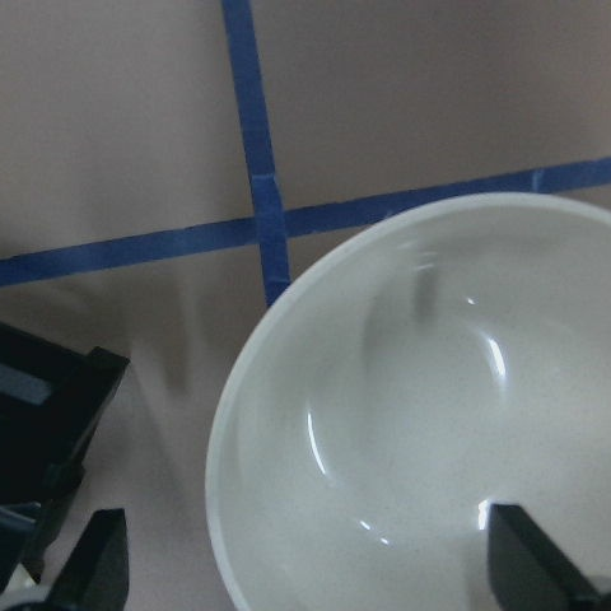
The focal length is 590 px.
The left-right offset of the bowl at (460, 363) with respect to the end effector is 2.4 inches right.
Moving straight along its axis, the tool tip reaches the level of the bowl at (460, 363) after 2.5 inches.
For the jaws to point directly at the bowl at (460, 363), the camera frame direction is up.
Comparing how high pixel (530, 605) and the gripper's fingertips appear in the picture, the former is lower.
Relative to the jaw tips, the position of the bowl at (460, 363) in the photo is higher.
